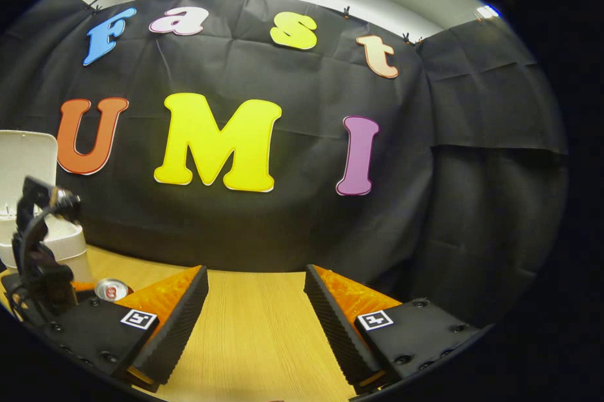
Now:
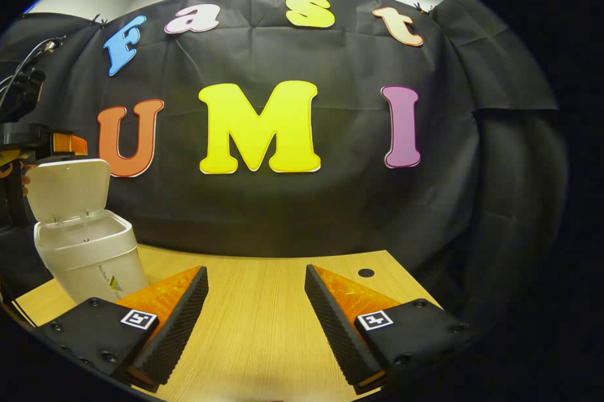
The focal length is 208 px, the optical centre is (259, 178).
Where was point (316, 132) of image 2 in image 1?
[273, 154]
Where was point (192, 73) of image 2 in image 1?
[163, 77]
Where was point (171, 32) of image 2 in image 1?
[155, 31]
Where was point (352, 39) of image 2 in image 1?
[327, 64]
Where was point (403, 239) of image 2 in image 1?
[347, 262]
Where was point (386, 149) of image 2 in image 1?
[339, 177]
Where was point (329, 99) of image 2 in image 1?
[291, 123]
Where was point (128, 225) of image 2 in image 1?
[79, 226]
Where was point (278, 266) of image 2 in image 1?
[223, 280]
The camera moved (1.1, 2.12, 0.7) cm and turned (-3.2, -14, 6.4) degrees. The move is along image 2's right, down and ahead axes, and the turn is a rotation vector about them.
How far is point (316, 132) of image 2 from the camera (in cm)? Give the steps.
Match in image 1: (273, 154)
Lens distortion: too large to triangulate
Estimated depth ≈ 56.3 cm
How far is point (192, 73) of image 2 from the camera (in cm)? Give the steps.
Match in image 1: (163, 77)
Lens distortion: too large to triangulate
Estimated depth ≈ 59.5 cm
